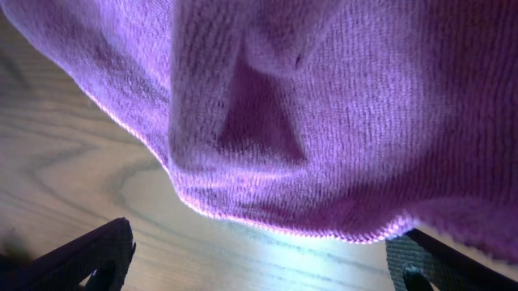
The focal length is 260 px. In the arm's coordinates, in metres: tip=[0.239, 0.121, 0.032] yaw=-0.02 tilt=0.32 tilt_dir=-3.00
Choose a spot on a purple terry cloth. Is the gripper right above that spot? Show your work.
Purple terry cloth: pixel (319, 110)
Going straight down, the gripper lands at: (277, 191)
Gap right in the picture ~ 0.013 m
Gap up in the picture ~ 0.037 m
Picture right, in the arm's axes = (cos(yaw), sin(yaw)) = (cos(-0.02), sin(-0.02)) = (1.000, -0.020)
Picture up, in the arm's axes = (-sin(yaw), cos(yaw)) = (0.020, 1.000)
Move = gap right * picture right + gap up * picture up = 0.013 * (1.000, -0.020) + 0.037 * (0.020, 1.000) = (0.014, 0.037) m
Target = tip + move = (0.239, 0.121) + (0.014, 0.037) = (0.253, 0.158) m
Distance to move = sqrt(0.014**2 + 0.037**2) = 0.040 m
Lined up (within 0.02 m)? 0.040 >= 0.02, so no
